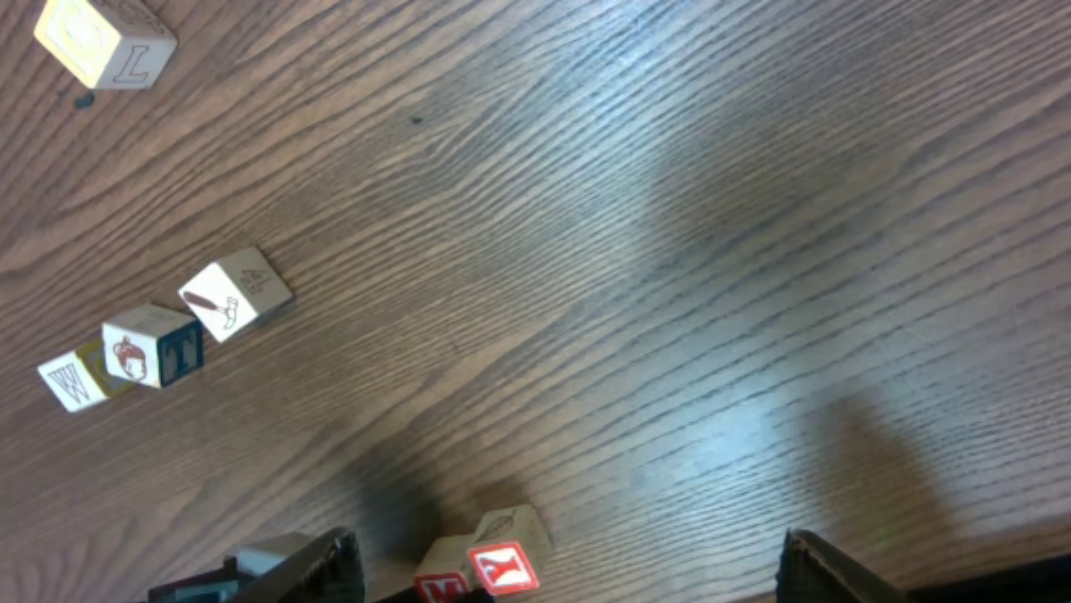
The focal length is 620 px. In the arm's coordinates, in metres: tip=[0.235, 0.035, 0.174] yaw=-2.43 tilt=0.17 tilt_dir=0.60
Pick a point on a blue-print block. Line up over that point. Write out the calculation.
Blue-print block: at (180, 346)
Where the gripper would land: (644, 249)
Offset right in the picture ≈ -0.233 m
Offset up in the picture ≈ -0.059 m
Picture right, in the arm's axes = (cos(yaw), sin(yaw)) = (cos(-2.43), sin(-2.43)) = (-0.757, -0.653)
Picture up, in the arm's axes = (-sin(yaw), cos(yaw)) = (0.653, -0.757)
Move = offset right * picture right + offset up * picture up = -0.233 * (-0.757, -0.653) + (-0.059) * (0.653, -0.757) = (0.138, 0.197) m
Goal = tip + move = (0.235, 0.035) + (0.138, 0.197) = (0.373, 0.232) m
Distance to move = sqrt(0.138^2 + 0.197^2) = 0.241 m
Already lined up (within 0.02 m)? 0.241 >= 0.02, so no
